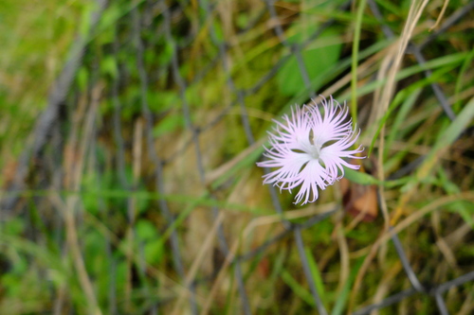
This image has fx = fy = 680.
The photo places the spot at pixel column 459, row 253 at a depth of 39.1cm.
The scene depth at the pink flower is 26.9cm.
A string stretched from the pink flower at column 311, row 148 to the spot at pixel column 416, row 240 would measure 16.1cm.
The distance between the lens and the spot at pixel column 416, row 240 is 40.0cm.
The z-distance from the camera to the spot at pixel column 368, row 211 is 34.3cm.
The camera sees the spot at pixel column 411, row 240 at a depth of 40.0cm.
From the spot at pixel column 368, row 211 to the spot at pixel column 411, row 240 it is 7.1cm.
